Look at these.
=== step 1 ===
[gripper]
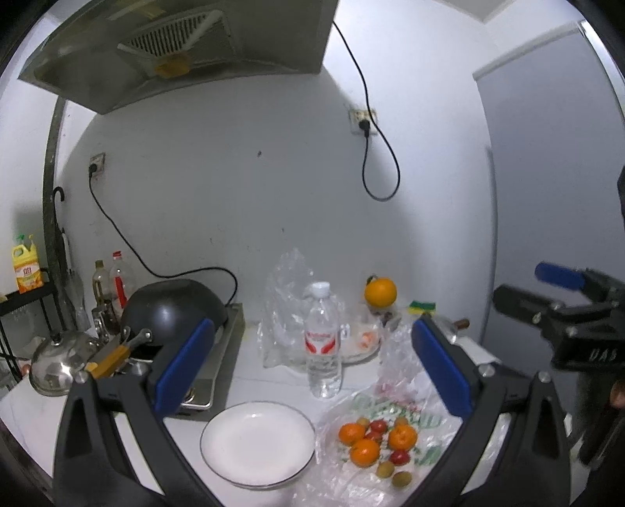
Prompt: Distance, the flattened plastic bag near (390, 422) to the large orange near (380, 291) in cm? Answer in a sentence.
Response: As the crow flies, the flattened plastic bag near (390, 422) to the large orange near (380, 291) is 38.1 cm.

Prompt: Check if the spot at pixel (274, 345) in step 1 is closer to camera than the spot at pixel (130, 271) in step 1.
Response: yes

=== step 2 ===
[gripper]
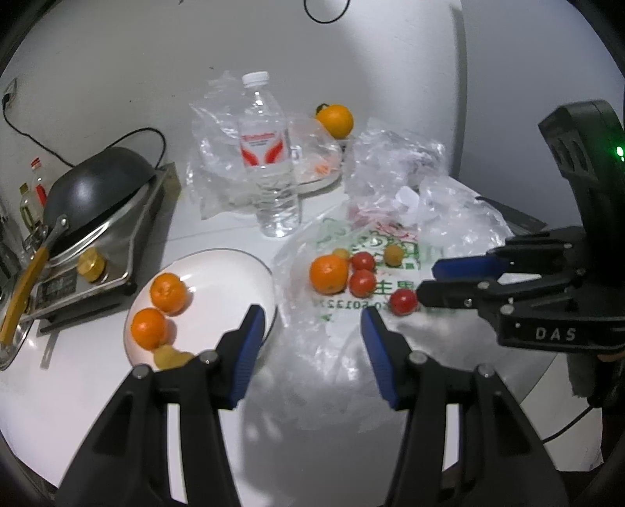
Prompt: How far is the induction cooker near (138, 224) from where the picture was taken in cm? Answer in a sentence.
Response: The distance between the camera and the induction cooker near (138, 224) comes out to 26.6 cm.

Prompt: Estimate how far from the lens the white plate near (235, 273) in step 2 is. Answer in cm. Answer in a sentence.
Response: The white plate near (235, 273) in step 2 lies at roughly 26.6 cm from the camera.

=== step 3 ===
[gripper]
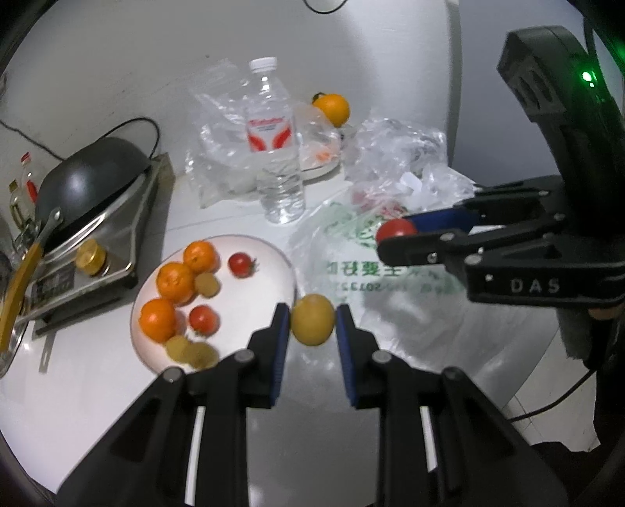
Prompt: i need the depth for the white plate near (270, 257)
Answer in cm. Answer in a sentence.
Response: Measured from the camera, the white plate near (270, 257) is 25.0 cm away.

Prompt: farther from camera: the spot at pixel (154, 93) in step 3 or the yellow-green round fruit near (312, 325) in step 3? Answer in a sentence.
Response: When the spot at pixel (154, 93) in step 3 and the yellow-green round fruit near (312, 325) in step 3 are compared by camera distance, the farther is the spot at pixel (154, 93) in step 3.

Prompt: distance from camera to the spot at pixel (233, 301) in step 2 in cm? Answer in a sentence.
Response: The depth of the spot at pixel (233, 301) in step 2 is 24.6 cm.

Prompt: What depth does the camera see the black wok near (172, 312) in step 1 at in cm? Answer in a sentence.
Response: The camera is separated from the black wok near (172, 312) in step 1 by 45.2 cm.

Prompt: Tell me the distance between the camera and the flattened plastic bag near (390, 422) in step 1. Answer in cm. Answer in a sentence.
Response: The distance between the lens and the flattened plastic bag near (390, 422) in step 1 is 31.6 cm.

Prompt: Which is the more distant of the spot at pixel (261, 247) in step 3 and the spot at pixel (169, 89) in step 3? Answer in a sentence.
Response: From the camera's viewpoint, the farther of the spot at pixel (261, 247) in step 3 and the spot at pixel (169, 89) in step 3 is the spot at pixel (169, 89) in step 3.

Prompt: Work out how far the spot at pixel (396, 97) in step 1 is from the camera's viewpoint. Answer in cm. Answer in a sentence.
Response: The spot at pixel (396, 97) in step 1 lies at roughly 67.1 cm from the camera.

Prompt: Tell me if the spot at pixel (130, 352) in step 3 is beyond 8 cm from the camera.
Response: yes

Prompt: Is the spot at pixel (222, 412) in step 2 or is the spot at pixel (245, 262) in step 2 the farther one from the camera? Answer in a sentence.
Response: Between the spot at pixel (222, 412) in step 2 and the spot at pixel (245, 262) in step 2, the greater distance from the camera belongs to the spot at pixel (245, 262) in step 2.

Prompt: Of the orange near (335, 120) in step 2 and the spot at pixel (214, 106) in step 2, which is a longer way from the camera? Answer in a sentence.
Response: Out of the orange near (335, 120) in step 2 and the spot at pixel (214, 106) in step 2, the one further from the camera is the orange near (335, 120) in step 2.

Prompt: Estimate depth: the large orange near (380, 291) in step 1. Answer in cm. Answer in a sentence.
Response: Along the camera's viewing axis, the large orange near (380, 291) in step 1 is 64.7 cm out.

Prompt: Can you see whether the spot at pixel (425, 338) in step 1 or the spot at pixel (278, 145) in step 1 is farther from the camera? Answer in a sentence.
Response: Between the spot at pixel (425, 338) in step 1 and the spot at pixel (278, 145) in step 1, the one lying at greater depth is the spot at pixel (278, 145) in step 1.

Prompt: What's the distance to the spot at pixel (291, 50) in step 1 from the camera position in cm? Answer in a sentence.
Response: The spot at pixel (291, 50) in step 1 lies at roughly 51.3 cm from the camera.

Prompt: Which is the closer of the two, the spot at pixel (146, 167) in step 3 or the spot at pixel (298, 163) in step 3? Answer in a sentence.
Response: Of the spot at pixel (146, 167) in step 3 and the spot at pixel (298, 163) in step 3, the one in front from the camera's view is the spot at pixel (298, 163) in step 3.

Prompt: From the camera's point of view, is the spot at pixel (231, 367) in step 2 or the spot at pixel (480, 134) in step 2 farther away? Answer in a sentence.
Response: Between the spot at pixel (480, 134) in step 2 and the spot at pixel (231, 367) in step 2, the more distant from the lens is the spot at pixel (480, 134) in step 2.

